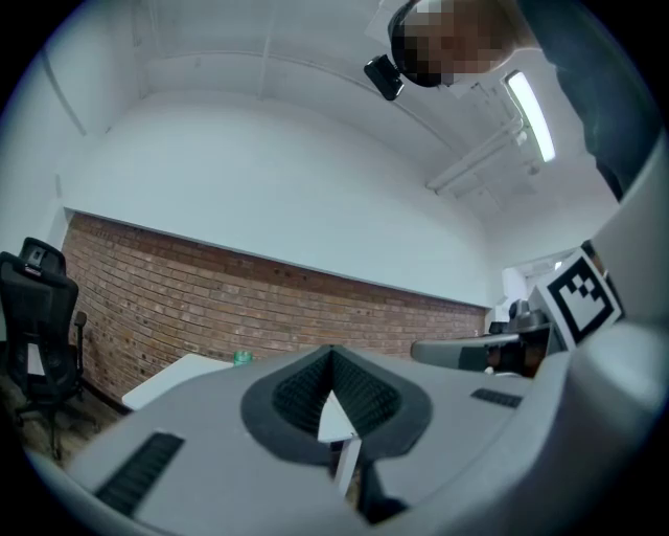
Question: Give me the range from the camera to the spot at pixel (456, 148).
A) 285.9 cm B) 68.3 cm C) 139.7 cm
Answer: C

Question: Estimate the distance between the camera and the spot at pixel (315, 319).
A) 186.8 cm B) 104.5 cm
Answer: B

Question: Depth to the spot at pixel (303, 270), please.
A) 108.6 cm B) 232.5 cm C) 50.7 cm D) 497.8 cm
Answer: A

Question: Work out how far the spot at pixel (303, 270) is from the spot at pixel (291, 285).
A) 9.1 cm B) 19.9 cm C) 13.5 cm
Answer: C

